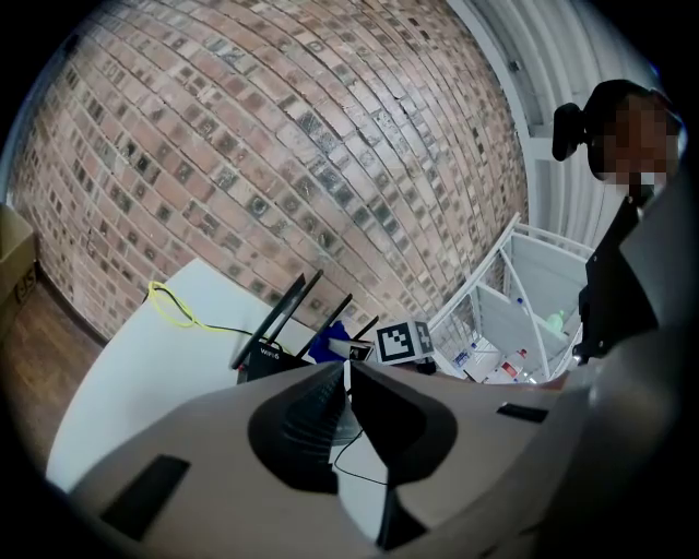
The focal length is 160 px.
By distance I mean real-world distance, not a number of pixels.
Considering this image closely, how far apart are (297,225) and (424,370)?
433 millimetres

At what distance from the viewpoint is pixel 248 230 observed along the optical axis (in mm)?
385

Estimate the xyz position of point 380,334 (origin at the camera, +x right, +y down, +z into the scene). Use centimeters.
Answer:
(4.9, 9.0, 24.8)

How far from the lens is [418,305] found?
0.754m

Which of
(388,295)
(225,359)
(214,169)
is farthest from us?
(388,295)

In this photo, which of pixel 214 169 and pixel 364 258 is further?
pixel 364 258

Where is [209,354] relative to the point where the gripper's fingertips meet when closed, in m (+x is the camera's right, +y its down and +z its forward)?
(-0.244, 0.077, 0.104)

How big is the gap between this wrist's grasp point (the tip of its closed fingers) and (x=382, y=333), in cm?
14.8

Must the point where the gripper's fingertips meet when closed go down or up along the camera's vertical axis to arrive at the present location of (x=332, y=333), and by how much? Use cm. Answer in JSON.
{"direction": "down", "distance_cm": 6.6}

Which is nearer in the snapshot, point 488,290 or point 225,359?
point 225,359

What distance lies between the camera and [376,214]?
49.1 centimetres

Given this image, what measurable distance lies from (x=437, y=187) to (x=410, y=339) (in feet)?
1.874

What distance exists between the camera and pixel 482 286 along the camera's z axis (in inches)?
29.45

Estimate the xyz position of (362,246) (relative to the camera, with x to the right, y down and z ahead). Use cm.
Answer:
(4.1, -9.9, 52.0)

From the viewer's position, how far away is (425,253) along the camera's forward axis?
24.88 inches

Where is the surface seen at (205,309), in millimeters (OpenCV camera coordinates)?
(-295, 67, 274)

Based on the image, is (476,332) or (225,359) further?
(476,332)

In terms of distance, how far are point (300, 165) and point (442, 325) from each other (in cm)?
110.4

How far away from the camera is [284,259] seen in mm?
451

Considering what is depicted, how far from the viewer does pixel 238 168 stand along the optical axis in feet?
1.030

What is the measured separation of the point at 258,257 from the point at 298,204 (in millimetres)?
181

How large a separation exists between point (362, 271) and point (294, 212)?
0.285 metres

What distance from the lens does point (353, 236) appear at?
0.495m

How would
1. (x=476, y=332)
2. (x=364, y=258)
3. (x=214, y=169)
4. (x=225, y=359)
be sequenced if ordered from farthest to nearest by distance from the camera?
(x=476, y=332) > (x=364, y=258) > (x=214, y=169) > (x=225, y=359)

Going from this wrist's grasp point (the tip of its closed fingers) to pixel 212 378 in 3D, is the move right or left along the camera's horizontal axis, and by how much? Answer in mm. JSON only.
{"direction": "left", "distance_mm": 220}

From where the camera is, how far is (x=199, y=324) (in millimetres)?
235

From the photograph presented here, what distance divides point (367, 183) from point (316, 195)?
0.509 ft
